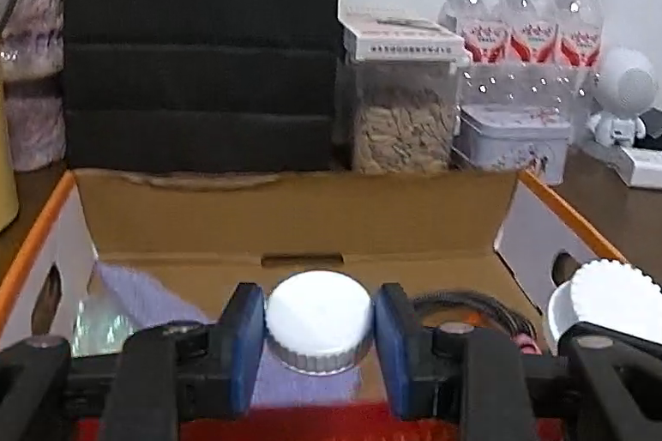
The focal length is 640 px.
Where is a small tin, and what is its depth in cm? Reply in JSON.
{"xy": [516, 135], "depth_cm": 60.3}
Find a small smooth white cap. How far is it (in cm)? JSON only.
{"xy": [319, 333], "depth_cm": 14.2}
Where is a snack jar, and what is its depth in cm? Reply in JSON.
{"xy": [400, 114], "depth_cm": 59.8}
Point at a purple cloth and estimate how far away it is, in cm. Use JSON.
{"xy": [147, 294], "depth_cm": 31.1}
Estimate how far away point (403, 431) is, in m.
0.234
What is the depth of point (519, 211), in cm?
45.4
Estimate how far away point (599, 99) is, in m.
0.702
